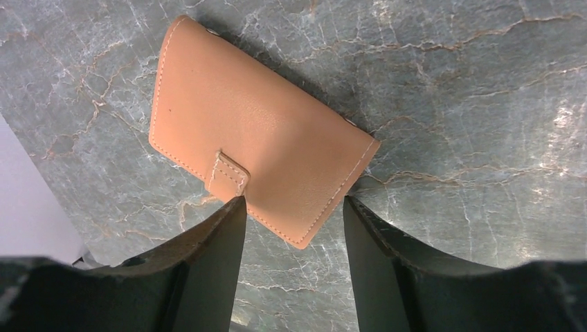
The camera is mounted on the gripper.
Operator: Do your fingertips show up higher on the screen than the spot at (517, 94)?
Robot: No
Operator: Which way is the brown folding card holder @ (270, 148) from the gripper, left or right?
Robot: Left
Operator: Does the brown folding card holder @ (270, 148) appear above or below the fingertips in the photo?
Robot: Above
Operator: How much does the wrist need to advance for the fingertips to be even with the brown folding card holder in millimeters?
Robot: Roughly 10 millimetres
